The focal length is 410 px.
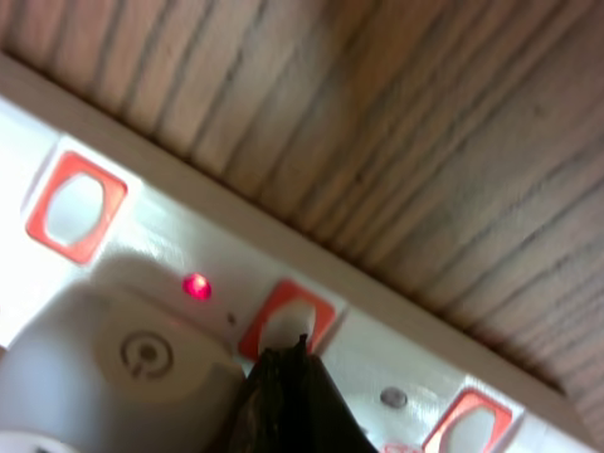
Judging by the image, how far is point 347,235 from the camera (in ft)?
0.353

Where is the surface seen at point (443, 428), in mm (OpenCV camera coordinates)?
(36, 51, 102)

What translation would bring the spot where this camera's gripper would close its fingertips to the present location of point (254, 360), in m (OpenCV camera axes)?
(-0.010, -0.002, 0.003)

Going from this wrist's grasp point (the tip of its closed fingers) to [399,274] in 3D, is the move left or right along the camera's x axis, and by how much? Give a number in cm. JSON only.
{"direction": "right", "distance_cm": 2.8}

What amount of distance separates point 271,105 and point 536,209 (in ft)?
0.225

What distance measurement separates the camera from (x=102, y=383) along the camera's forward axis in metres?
0.067

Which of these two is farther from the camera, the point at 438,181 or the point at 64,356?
the point at 438,181

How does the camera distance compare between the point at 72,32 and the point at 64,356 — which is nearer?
the point at 64,356

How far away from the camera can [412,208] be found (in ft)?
0.334

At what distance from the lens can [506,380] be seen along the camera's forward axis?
0.108 m

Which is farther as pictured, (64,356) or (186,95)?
(186,95)

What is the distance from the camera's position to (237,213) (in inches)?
3.85

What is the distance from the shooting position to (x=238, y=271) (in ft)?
0.302

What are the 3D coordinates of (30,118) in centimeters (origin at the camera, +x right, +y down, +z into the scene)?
(-5.7, -2.3, 8.4)

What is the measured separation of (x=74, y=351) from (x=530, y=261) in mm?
105

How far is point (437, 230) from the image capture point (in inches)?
4.09

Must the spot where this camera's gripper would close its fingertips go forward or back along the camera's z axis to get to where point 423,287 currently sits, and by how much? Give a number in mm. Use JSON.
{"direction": "forward", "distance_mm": 17}

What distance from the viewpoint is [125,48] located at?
0.093 metres

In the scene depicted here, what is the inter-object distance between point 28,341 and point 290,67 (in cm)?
7.5

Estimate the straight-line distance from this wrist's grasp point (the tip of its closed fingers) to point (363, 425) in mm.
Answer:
25

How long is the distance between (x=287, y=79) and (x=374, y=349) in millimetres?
66

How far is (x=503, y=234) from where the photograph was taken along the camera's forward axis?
0.337 ft

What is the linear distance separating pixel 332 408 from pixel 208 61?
0.077 metres

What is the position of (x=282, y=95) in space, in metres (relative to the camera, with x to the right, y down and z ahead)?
(-0.004, -0.030, 0.094)
